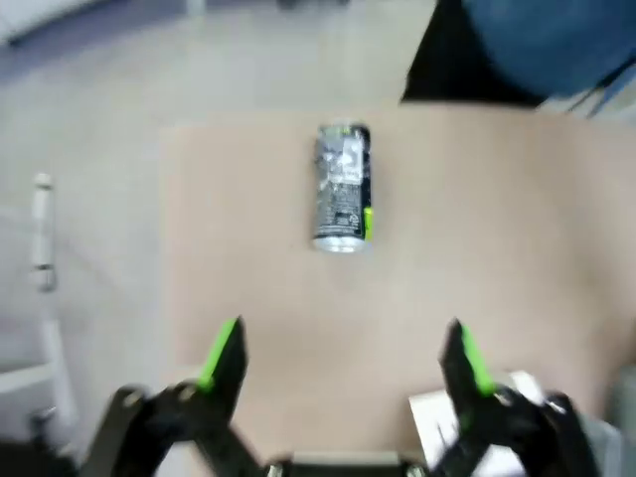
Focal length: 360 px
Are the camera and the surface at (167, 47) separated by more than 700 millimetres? Yes.
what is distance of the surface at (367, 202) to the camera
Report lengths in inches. ~12.6 inches.
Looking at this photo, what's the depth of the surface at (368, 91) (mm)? ~1102 millimetres.
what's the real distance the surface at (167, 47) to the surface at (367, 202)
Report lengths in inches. ~51.0 inches.
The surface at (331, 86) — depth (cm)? ~110.3 centimetres.
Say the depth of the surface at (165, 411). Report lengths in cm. ~9.1 centimetres.
